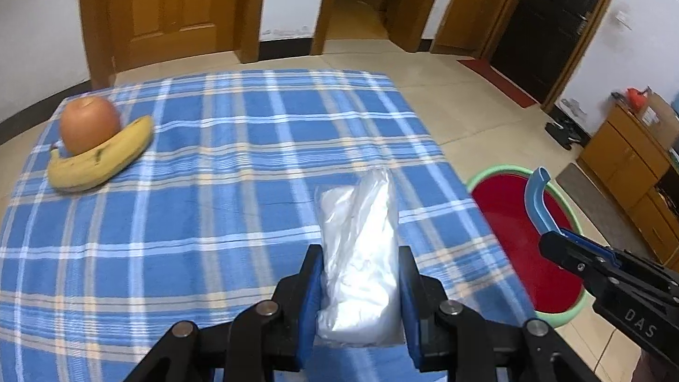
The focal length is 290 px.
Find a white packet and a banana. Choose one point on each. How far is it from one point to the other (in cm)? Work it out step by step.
White packet: pixel (360, 312), depth ≈ 9.3 cm
Banana: pixel (123, 154), depth ≈ 20.0 cm
Difference in the image plane ≈ 23.5 cm
Depth difference = 20.0 − 9.3 = 10.7 cm
Total distance = √(difference in the image plane² + depth difference²) = √(23.5² + 10.7²) = 25.8 cm
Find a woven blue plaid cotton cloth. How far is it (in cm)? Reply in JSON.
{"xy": [196, 232], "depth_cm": 20.0}
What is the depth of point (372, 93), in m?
0.40
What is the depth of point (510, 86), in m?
2.38
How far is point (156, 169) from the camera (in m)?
0.23
